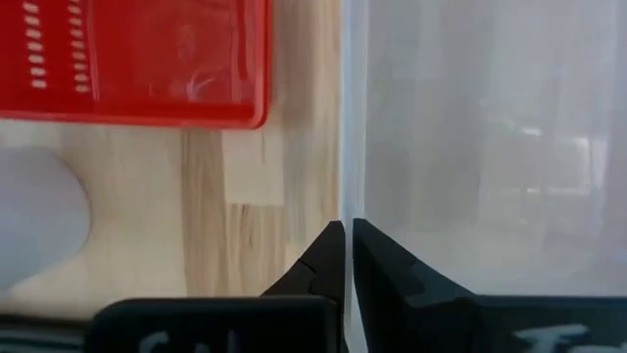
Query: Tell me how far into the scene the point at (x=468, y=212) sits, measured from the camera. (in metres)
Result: 0.218 metres.
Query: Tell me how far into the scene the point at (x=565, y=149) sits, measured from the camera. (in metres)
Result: 0.205 metres.
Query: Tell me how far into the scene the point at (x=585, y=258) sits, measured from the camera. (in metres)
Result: 0.217 metres.
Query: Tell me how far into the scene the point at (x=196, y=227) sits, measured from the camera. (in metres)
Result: 0.244 metres.
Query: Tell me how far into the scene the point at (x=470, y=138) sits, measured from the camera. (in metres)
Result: 0.210 metres.
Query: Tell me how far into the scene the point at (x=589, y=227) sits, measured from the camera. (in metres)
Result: 0.213 metres.
